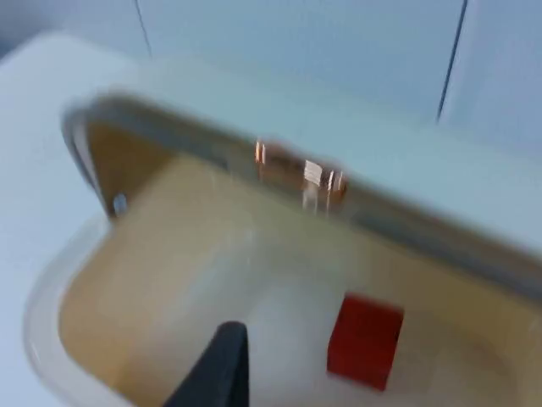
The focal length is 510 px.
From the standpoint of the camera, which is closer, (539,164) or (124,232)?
(124,232)

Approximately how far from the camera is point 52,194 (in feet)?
1.922

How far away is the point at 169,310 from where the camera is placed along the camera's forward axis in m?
0.458

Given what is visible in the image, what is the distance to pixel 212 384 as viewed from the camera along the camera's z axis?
0.086 m

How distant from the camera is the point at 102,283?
37.2 cm

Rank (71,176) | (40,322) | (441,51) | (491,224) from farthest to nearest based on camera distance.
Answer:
(71,176)
(491,224)
(441,51)
(40,322)

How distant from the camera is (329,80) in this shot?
56.6 centimetres

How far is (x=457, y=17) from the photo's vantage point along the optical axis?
1.445 feet

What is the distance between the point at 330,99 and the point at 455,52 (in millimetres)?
154

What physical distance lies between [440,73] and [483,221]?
0.156 meters

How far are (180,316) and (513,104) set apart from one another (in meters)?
0.357

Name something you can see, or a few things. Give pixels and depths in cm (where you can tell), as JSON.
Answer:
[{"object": "open box", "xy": [52, 298], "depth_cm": 35.3}, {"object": "red block", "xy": [364, 341]}]

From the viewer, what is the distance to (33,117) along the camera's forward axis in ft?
2.229

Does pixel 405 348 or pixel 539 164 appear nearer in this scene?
pixel 405 348

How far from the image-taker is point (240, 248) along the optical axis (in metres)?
0.497

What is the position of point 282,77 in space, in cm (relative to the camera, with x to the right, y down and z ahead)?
(1.4, -16.4, 60.3)

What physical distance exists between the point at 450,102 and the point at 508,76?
6.1 centimetres

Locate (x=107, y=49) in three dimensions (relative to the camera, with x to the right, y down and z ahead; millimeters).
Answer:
(-237, -246, 758)
